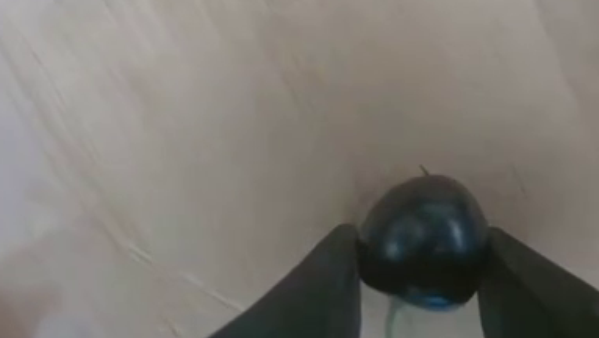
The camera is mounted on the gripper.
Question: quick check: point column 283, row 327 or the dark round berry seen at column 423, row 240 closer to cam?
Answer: point column 283, row 327

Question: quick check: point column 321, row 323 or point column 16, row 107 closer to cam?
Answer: point column 321, row 323

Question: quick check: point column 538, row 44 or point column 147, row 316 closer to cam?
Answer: point column 538, row 44

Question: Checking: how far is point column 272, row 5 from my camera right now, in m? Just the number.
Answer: 0.100

